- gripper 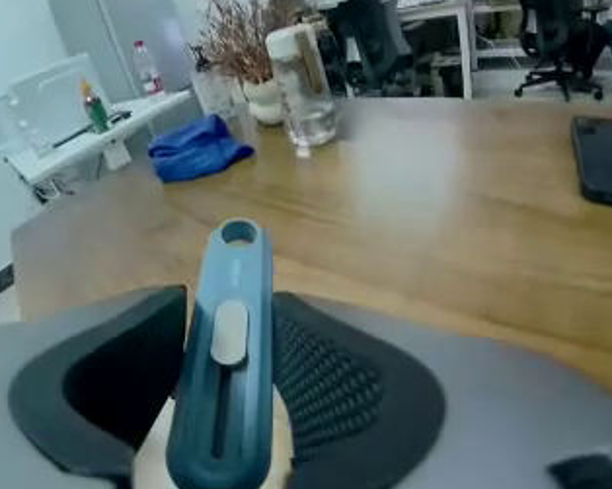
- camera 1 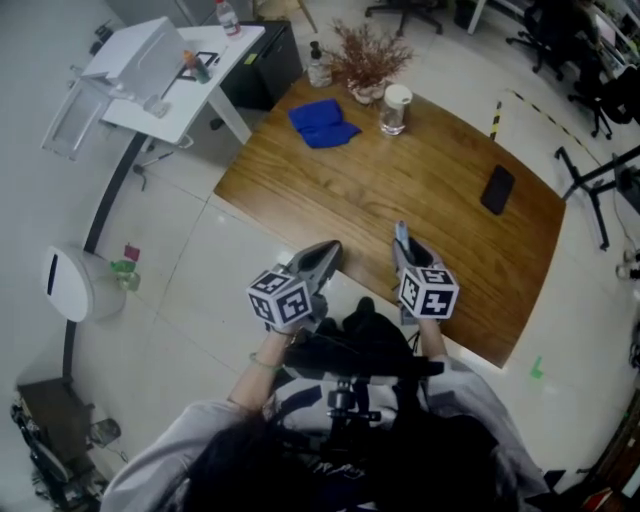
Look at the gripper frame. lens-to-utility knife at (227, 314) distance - 118 millimetres.
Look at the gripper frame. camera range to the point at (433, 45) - 2178 millimetres.
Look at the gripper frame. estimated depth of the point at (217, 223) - 323 millimetres.
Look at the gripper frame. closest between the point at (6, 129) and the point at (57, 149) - The point at (57, 149).
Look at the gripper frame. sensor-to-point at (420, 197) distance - 288 millimetres.
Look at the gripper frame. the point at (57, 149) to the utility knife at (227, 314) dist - 995 millimetres.
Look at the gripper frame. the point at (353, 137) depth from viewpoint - 407 millimetres.
